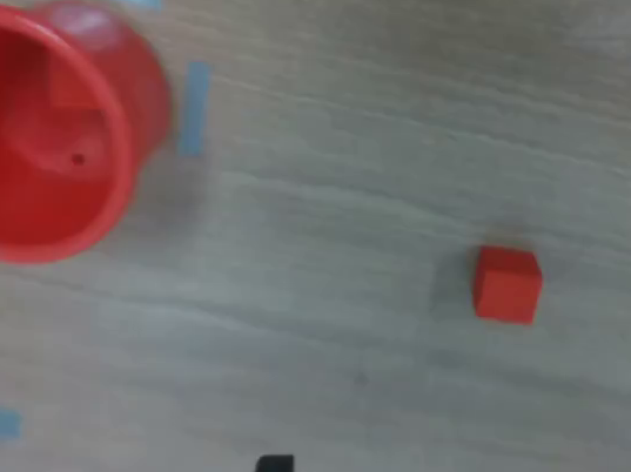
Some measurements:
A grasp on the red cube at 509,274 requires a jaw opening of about 29 millimetres.
